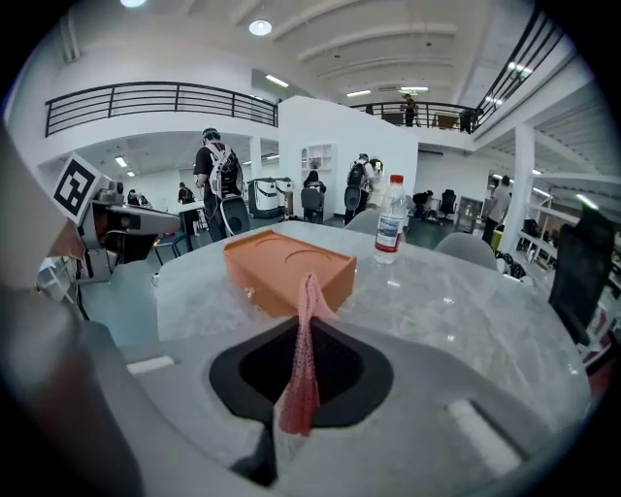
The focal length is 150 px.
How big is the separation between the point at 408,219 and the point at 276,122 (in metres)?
4.755

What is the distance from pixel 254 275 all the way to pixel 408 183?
353.3 cm

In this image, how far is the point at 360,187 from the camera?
2.655m

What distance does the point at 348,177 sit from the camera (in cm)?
268.5

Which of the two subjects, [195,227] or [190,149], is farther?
[190,149]

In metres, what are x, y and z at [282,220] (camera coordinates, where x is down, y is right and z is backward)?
(-0.535, -0.539, -3.212)

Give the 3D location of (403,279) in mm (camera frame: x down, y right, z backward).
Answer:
(81, 227, -306)

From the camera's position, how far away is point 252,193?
362.3cm

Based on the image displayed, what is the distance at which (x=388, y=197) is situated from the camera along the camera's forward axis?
323 millimetres

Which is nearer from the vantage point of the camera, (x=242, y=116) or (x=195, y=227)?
(x=195, y=227)

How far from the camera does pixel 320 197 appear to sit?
9.260 ft

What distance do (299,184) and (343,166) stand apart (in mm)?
1341

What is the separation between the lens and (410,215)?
2.563m

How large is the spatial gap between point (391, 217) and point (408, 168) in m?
3.288

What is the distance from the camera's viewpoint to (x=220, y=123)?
8.755 ft

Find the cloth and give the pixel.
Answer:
[303,365]

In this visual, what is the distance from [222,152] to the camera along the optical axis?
48.19 inches

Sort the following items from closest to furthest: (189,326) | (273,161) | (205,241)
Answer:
1. (189,326)
2. (205,241)
3. (273,161)
